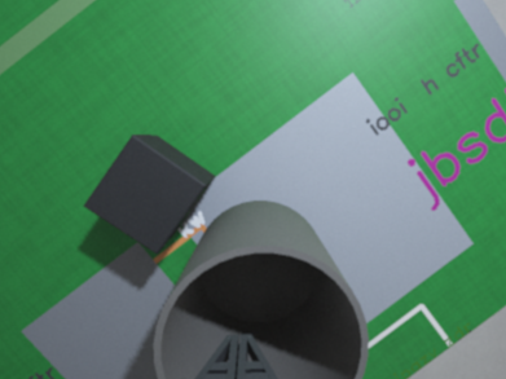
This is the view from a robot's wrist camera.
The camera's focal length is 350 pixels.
Straight-line distance, gripper fingertips to the cube? Answer in a sentence.
Answer:
The distance separating the cube from the fingertips is 10.6 centimetres.
How far in front of the tool tip does the mug sit along the gripper's axis, ignoring sideways offset? Answer in a sentence.
Answer:
The axial distance from the jaws to the mug is 9.8 centimetres.
how far ahead along the gripper direction is the spot at (190, 276)
Answer in a sentence.
Answer:
Ignoring sideways offset, the spot at (190, 276) is ahead of the fingertips along the tool axis by 3.3 centimetres.
Is the tool tip left of the spot at (190, 276)?
Answer:
No.
How far to the left or right of where the gripper is pointing is the mug? Answer in a sentence.
Answer:
The arm's lateral step to align the jaws with the mug is 0.8 centimetres right.
